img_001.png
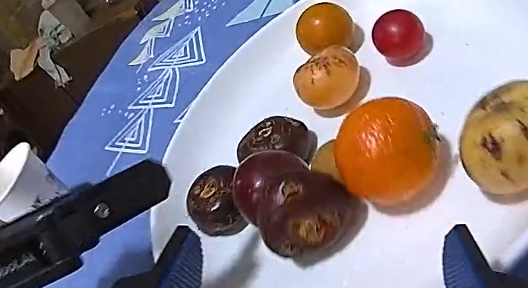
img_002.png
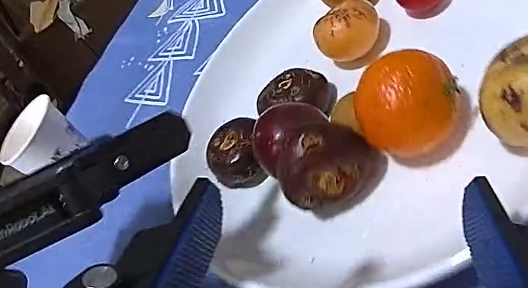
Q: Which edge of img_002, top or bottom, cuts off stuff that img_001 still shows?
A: top
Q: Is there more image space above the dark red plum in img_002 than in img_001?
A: no
